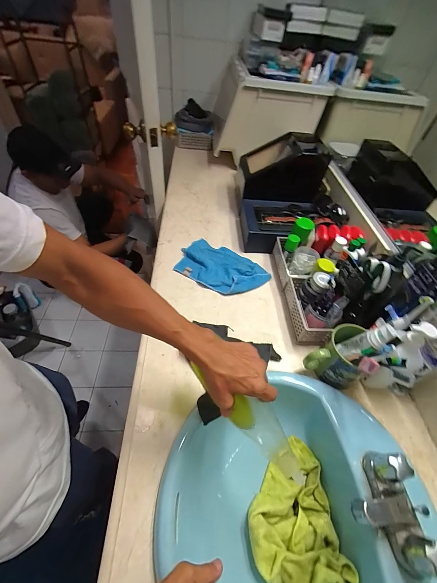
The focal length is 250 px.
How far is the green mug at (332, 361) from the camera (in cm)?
54.0
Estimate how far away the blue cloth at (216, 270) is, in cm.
74.8
